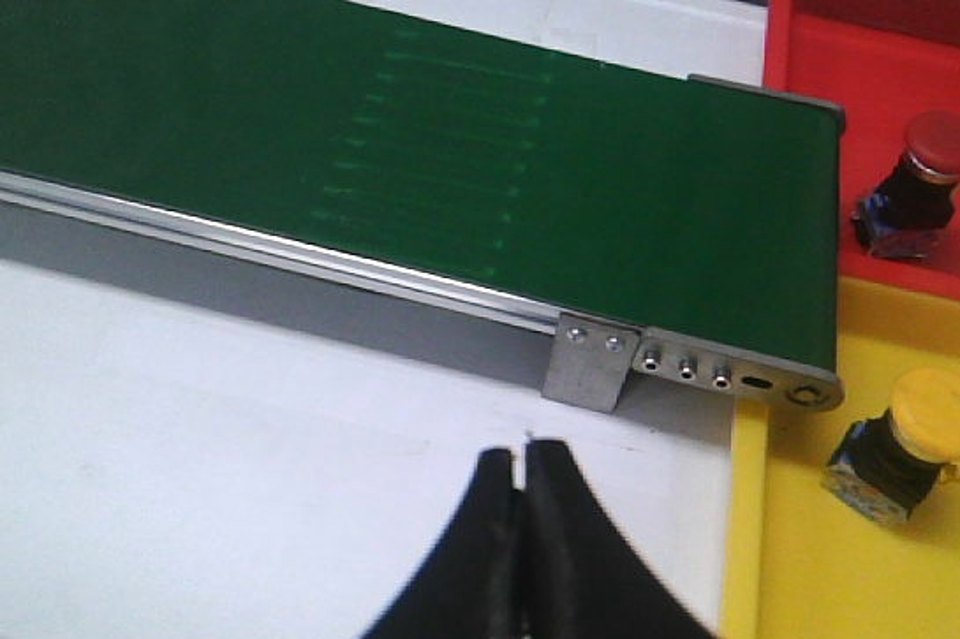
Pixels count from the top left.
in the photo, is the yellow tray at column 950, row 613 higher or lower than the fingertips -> The yellow tray at column 950, row 613 is lower in the photo.
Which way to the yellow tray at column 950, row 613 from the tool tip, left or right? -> Right, I think.
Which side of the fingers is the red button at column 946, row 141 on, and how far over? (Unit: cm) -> For the red button at column 946, row 141: 19.2 cm to the right.
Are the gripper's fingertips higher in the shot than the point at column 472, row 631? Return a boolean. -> True.
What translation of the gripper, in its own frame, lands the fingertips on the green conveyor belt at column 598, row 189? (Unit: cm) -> The fingertips will meet the green conveyor belt at column 598, row 189 after a gripper-frame move of 3.1 cm to the right, 2.7 cm down and 27.0 cm forward.
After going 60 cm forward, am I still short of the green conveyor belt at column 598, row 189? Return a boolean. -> false
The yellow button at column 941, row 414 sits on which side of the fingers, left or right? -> My answer: right.
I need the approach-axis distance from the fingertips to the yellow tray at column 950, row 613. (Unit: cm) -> 18.6 cm.
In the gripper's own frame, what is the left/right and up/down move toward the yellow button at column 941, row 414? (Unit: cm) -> Aligning the claw with the yellow button at column 941, row 414 in the gripper's own frame takes 15.0 cm to the right and 8.8 cm down.
